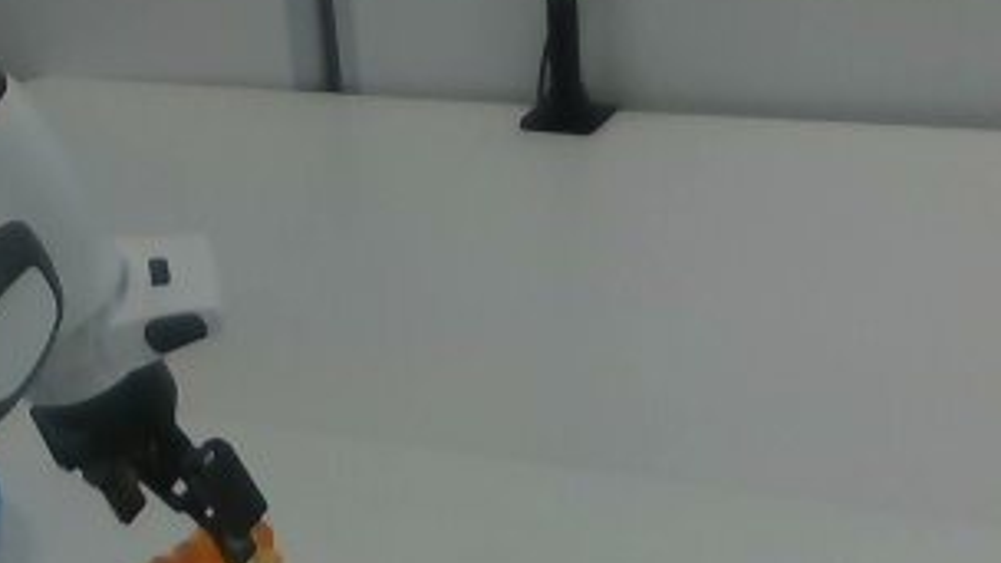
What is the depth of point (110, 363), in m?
1.04
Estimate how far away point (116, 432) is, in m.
1.08
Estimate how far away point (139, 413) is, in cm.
108.5
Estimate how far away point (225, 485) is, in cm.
111.1
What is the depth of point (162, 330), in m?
1.04
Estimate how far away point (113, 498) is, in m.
1.21
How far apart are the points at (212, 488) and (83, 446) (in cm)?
7.4
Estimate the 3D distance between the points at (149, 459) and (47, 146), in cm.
20.9
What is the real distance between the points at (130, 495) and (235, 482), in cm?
13.0
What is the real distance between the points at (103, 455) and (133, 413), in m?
0.03
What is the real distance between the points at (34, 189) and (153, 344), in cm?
11.7
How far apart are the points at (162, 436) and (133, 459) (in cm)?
3.3
